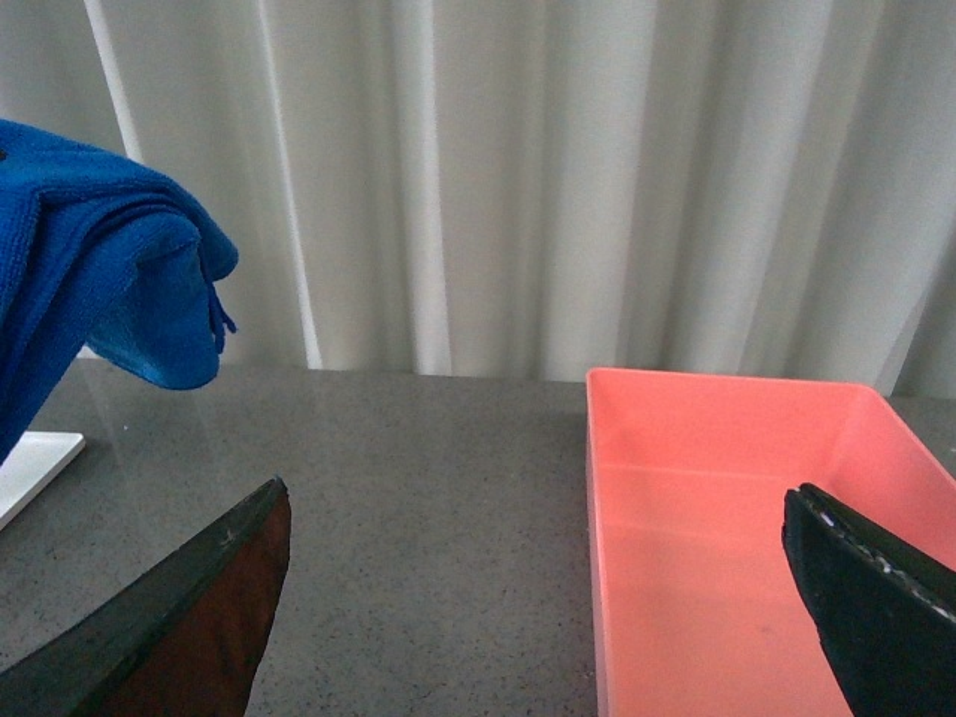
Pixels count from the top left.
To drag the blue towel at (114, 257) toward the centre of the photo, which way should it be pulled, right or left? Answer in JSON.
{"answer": "right"}
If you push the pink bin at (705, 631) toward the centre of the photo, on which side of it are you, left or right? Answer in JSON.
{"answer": "right"}
